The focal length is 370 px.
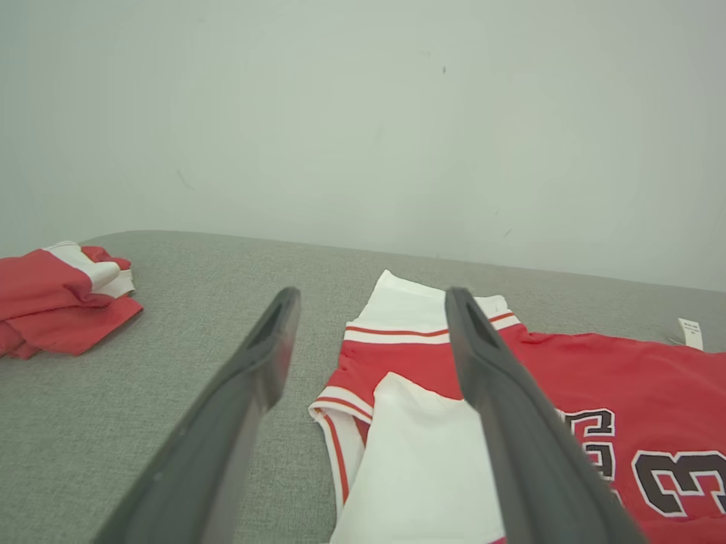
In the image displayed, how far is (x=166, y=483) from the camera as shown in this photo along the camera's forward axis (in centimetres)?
5.7

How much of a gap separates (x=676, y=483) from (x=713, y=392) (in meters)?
0.118

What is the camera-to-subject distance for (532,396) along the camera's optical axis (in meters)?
0.070

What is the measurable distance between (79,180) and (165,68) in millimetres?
238

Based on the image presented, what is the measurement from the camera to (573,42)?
1.717ft

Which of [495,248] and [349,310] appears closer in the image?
[349,310]

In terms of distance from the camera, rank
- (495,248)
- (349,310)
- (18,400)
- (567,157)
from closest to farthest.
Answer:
1. (18,400)
2. (349,310)
3. (567,157)
4. (495,248)

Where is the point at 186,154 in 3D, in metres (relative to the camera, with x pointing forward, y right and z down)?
(0.580, -0.278, -0.186)

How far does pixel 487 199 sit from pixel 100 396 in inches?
23.12

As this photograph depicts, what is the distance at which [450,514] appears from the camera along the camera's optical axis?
0.652ft

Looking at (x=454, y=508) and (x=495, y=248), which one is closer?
(x=454, y=508)

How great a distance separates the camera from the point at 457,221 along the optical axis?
653mm

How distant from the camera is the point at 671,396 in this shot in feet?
0.944

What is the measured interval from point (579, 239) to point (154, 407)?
0.707m

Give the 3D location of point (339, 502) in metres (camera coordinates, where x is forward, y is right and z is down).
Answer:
(0.200, -0.012, 0.123)

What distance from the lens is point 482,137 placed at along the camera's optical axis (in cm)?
58.4

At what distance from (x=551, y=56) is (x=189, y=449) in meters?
0.662

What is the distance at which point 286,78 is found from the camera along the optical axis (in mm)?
534

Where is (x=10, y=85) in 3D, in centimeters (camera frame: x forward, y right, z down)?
(51.9, -52.1, -27.6)

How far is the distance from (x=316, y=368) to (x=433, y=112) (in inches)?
17.75

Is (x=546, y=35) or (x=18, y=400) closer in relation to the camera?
(x=18, y=400)

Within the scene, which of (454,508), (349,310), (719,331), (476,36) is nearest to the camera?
(454,508)

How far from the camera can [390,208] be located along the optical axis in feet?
2.083
